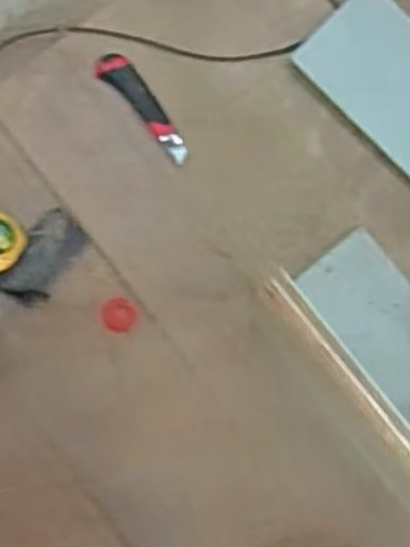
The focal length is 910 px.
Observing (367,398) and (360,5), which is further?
(360,5)

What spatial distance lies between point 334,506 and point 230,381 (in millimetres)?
196

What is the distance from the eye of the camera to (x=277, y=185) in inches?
45.76

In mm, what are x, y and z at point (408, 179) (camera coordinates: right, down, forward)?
(263, -122, 1151)

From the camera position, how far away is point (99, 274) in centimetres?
118.4

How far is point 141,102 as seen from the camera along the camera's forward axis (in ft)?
3.86

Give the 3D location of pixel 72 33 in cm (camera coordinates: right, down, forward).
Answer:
(-17.6, -32.1, 120.0)

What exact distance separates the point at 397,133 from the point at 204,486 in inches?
19.74

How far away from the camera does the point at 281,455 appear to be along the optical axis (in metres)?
1.11

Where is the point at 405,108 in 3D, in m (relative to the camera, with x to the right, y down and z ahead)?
(0.261, -0.215, 1.149)

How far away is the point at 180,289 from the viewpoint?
116.9 centimetres

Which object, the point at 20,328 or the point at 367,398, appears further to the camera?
the point at 20,328

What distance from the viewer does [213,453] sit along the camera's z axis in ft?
3.68

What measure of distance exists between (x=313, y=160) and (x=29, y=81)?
388 mm

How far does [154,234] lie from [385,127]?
1.083 ft

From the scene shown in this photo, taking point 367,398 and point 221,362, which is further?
point 221,362

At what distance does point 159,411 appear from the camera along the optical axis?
1.14m

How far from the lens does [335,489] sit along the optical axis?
1.11 m

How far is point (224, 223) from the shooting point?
116.5 cm

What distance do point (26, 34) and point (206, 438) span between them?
1.909 feet

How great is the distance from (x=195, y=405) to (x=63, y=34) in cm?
51.7
